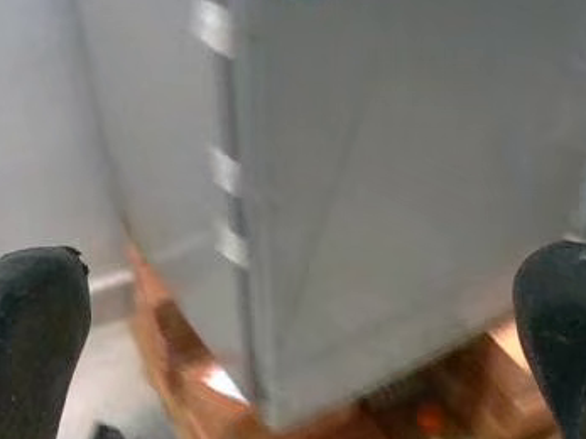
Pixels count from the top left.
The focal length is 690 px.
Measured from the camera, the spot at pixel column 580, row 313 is 86 mm away.
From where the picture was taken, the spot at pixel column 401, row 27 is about 507 mm away.
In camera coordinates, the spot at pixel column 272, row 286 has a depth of 583 mm.
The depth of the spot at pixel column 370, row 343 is 719 mm.
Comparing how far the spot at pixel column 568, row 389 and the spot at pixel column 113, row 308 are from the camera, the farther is the spot at pixel column 113, row 308.
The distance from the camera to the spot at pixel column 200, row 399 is 804 mm.
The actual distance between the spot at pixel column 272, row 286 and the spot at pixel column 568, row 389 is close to 501 mm.
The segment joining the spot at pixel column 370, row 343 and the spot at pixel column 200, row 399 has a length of 225 mm.
